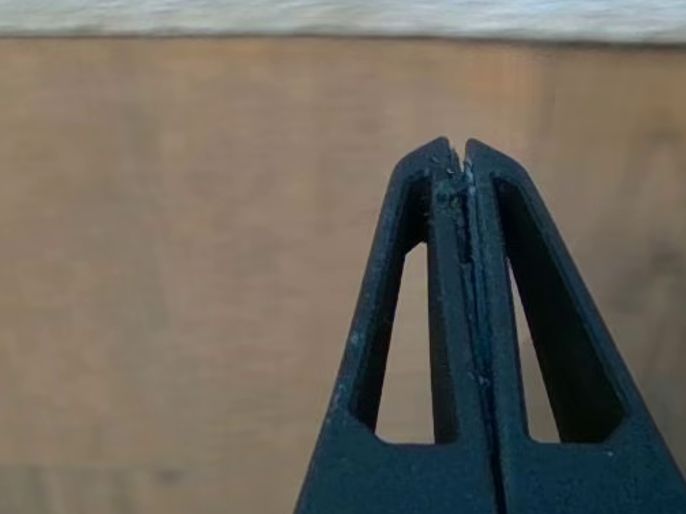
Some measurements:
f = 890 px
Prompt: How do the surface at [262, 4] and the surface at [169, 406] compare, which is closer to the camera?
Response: surface at [262, 4]

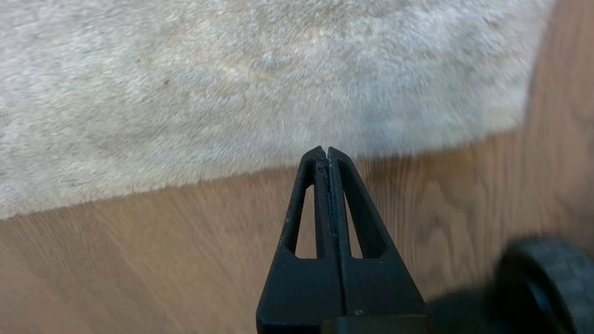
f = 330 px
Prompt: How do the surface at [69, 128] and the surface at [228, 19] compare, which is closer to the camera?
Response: surface at [228, 19]

